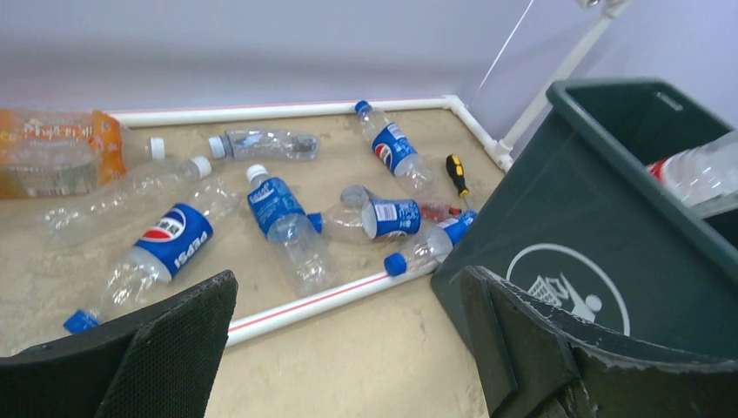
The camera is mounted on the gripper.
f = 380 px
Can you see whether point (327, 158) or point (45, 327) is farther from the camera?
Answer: point (327, 158)
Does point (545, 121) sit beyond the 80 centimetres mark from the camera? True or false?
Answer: false
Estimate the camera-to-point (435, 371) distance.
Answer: about 49.8 centimetres
